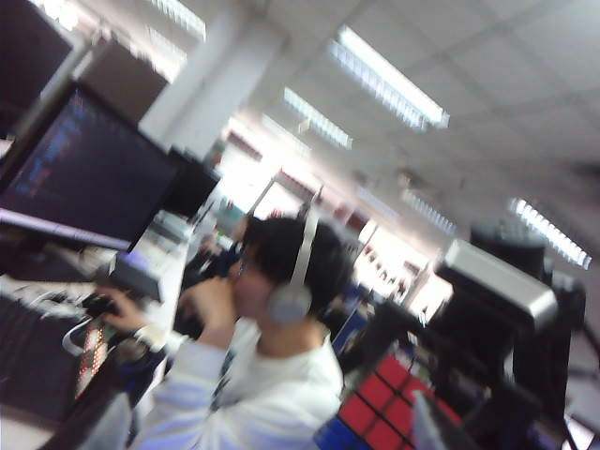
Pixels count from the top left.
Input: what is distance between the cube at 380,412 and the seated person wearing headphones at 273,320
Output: Around 52.2 centimetres.
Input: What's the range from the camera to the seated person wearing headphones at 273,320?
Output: Roughly 77.2 centimetres from the viewpoint.
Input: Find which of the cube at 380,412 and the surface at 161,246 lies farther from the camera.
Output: The surface at 161,246 is further.
